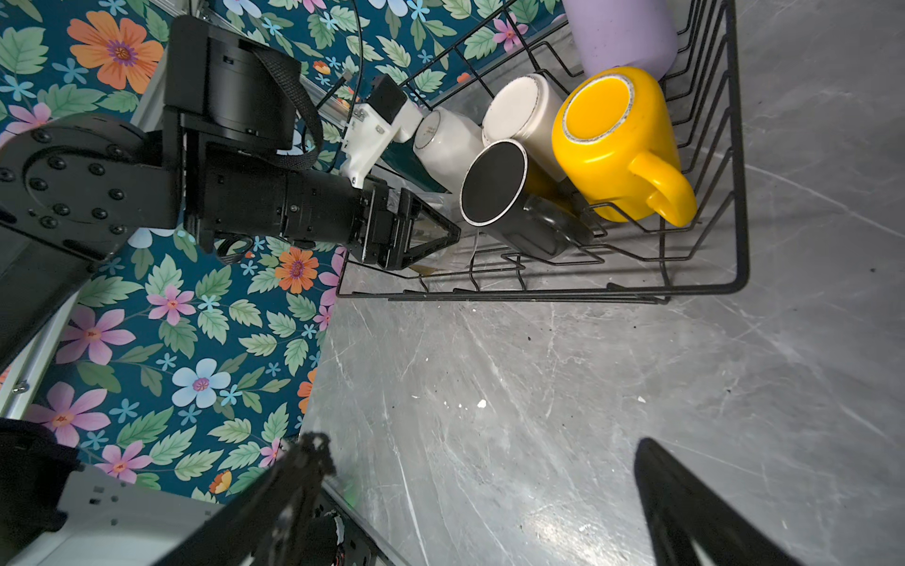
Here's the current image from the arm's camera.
Query: Left or right of the claw is the lilac tumbler?
Result: Right, I think.
Query: Left or right of the claw is the yellow mug at (x=614, y=140)?
Result: Right, I think.
Query: Left or right of the claw is the white mug at (x=448, y=148)?
Result: Left, I think.
Query: What's the z-distance of the lilac tumbler from the camera?
Result: Around 27.3 centimetres.
